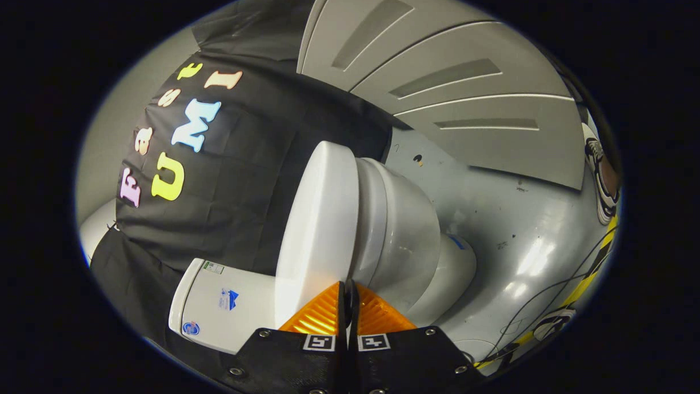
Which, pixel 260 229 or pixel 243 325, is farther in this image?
pixel 260 229

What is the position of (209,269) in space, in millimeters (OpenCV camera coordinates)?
(-371, 210, 352)

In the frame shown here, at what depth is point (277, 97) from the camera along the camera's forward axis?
33.64 inches

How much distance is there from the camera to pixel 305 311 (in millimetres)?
91

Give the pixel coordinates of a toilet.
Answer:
(380, 234)

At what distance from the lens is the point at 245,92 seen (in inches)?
31.37

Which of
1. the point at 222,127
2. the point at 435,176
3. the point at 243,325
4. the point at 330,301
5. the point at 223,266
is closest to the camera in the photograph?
the point at 330,301

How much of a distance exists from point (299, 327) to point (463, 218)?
469mm

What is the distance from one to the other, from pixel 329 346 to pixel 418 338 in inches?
1.58

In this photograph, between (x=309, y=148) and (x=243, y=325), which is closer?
(x=243, y=325)

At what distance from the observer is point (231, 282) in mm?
352

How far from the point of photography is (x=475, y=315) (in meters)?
0.248

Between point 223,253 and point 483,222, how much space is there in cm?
124.2

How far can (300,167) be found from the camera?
3.130 feet

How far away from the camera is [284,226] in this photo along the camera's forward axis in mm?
980

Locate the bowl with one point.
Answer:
(406, 234)

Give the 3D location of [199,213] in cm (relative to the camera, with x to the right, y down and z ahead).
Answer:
(-88.6, 9.1, 83.5)

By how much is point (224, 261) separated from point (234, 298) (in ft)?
2.577

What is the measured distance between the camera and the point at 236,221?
0.901m
